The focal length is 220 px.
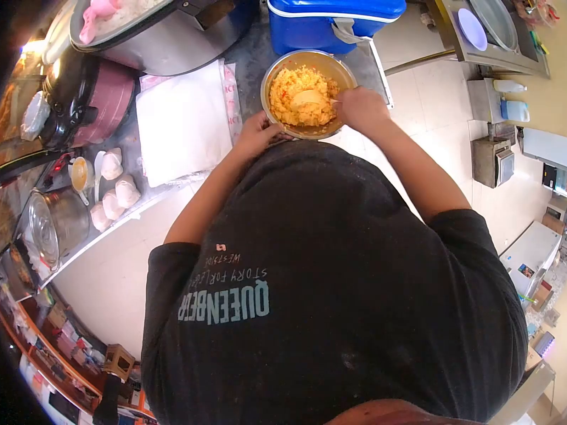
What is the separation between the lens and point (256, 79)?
1.554 ft

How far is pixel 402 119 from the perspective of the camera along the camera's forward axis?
134.2cm

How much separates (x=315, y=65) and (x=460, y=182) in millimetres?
1922

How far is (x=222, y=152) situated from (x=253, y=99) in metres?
0.150

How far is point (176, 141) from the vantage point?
487 millimetres

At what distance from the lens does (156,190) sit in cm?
51.6

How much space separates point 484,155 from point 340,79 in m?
1.915

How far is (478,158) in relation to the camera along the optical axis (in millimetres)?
1401

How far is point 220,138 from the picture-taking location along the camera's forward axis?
1.619 feet

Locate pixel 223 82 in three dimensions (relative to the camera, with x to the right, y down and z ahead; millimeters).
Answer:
(-162, -321, 465)

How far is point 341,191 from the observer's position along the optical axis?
24.6 centimetres

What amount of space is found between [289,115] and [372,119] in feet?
0.645

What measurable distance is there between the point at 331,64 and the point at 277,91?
0.145 metres

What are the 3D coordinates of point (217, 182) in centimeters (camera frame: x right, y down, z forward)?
(-11.8, -5.3, 37.6)

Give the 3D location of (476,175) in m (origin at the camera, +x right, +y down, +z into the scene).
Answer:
(1.913, -0.383, 1.530)

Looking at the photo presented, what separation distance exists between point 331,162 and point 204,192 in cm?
23.3

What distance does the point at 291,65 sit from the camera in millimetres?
430

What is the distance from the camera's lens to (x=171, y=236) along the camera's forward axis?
0.360 metres
